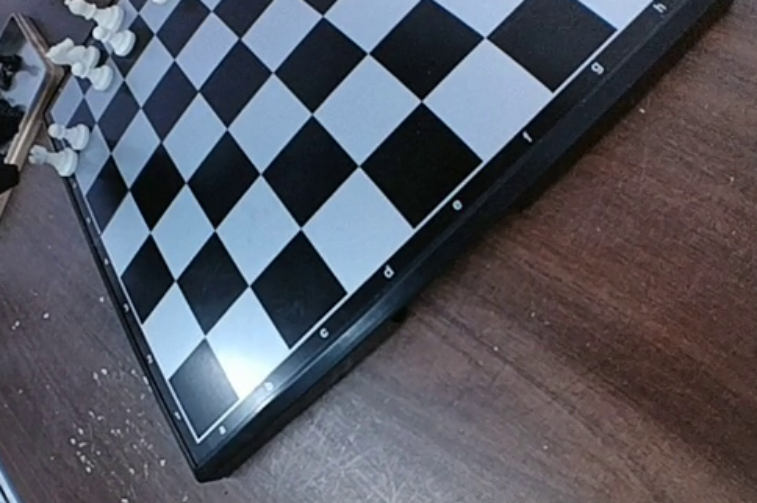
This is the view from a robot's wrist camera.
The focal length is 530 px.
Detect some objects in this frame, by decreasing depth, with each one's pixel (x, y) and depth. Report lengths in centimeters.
- white chess piece: [63, 163], 29.2 cm
- white chess piece: [77, 136], 28.8 cm
- white chess piece: [100, 77], 27.1 cm
- white chess piece: [64, 52], 26.9 cm
- white chess piece: [121, 42], 26.2 cm

